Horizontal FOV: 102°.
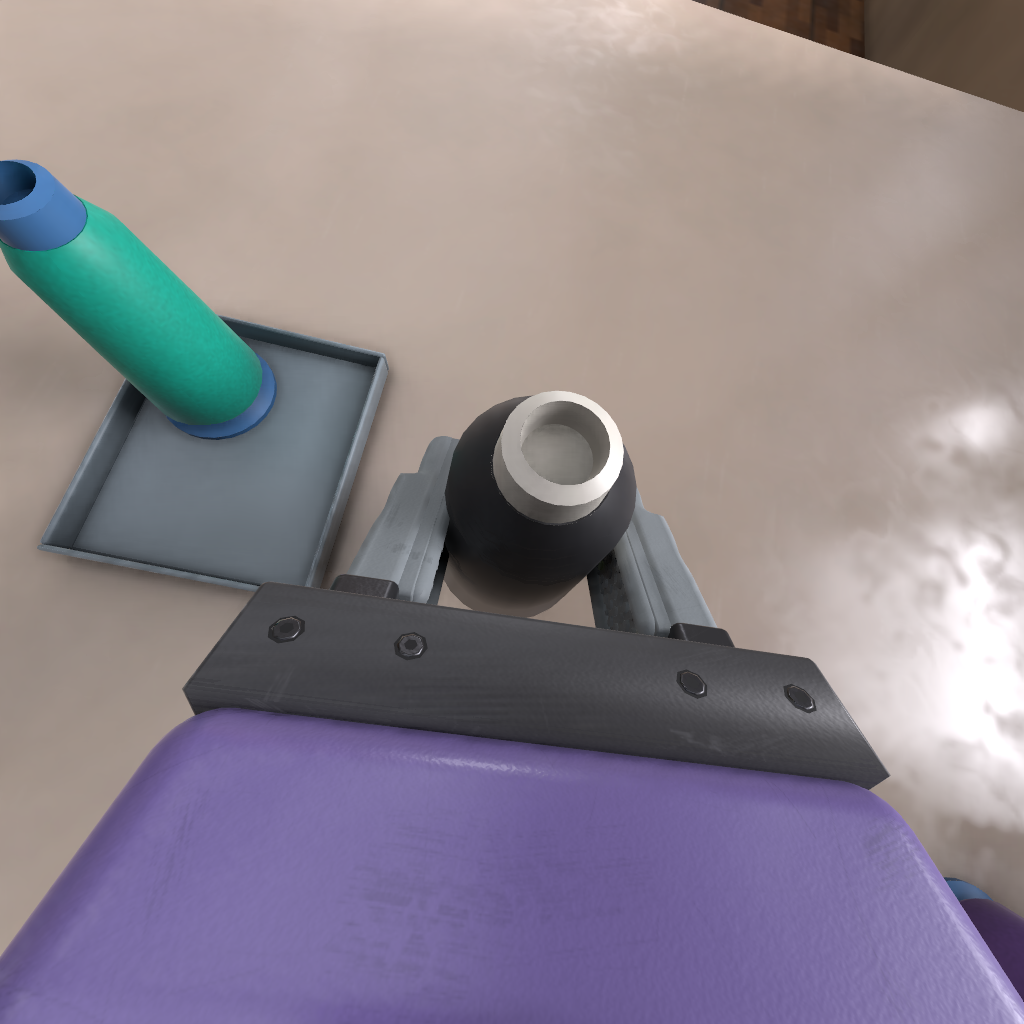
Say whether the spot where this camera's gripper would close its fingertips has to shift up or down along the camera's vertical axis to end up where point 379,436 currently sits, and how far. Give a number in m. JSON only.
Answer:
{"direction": "up", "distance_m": 0.036}

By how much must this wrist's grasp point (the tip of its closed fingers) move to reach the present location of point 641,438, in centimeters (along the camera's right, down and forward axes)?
(8.0, -3.8, 11.7)

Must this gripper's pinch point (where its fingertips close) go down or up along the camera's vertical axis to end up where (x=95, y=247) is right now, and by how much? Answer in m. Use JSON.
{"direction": "up", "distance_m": 0.082}

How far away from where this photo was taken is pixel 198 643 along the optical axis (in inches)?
8.23

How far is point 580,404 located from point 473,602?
9.7 cm

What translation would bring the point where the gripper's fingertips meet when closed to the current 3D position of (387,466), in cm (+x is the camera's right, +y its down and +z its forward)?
(-8.0, -1.7, 9.2)

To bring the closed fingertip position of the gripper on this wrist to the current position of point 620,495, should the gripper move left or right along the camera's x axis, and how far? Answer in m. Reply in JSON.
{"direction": "right", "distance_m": 0.020}

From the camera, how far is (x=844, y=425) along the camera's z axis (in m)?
0.293

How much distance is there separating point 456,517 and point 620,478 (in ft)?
0.130

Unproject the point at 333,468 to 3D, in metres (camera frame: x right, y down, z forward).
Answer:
(-0.104, -0.025, 0.238)

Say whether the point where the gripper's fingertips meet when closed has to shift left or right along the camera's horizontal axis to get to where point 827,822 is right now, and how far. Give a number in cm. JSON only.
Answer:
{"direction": "right", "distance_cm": 3.3}

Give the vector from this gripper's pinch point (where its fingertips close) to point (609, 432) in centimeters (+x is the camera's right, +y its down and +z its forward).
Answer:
(1.4, -0.6, -7.1)

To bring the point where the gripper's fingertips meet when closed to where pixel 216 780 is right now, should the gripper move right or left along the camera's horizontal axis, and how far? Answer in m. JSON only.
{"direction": "left", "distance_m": 0.036}

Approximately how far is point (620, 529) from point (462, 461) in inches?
1.62

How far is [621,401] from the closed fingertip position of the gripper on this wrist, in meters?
0.155

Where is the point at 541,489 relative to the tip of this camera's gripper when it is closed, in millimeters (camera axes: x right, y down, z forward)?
(0, 6, -75)

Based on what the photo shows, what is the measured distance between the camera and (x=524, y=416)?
8.1 cm

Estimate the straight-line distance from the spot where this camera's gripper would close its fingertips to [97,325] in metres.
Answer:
0.177

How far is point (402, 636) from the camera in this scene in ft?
0.200

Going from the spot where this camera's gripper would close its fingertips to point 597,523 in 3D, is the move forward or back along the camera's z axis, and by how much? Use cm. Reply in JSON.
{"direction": "back", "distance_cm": 6.1}
